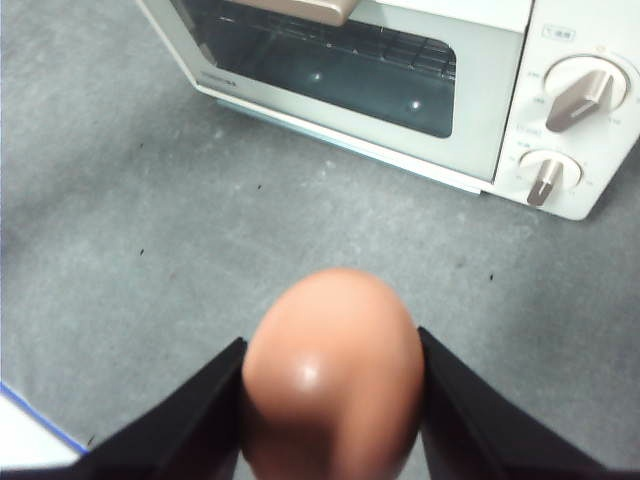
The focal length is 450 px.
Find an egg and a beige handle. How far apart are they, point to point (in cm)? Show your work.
Egg: pixel (334, 364), depth ≈ 9.0 cm
Beige handle: pixel (336, 15), depth ≈ 21.9 cm
Offset in the image plane ≈ 13.3 cm
Depth offset = 21.9 - 9.0 = 12.9 cm
Distance = sqrt(offset in the image plane^2 + depth offset^2) = sqrt(13.3^2 + 12.9^2) = 18.5 cm
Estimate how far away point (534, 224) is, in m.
0.349
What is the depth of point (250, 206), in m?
0.410
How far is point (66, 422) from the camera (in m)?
0.360
